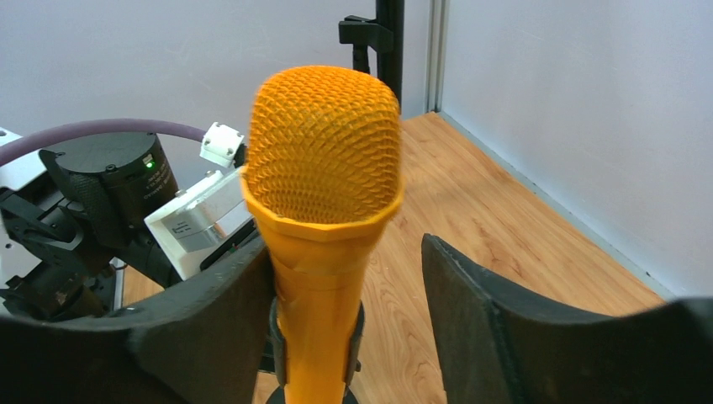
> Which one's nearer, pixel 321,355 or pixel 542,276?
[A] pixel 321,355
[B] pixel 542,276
[A] pixel 321,355
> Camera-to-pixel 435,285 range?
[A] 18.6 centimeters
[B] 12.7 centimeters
[B] 12.7 centimeters
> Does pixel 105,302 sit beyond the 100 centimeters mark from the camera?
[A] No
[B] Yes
[A] No
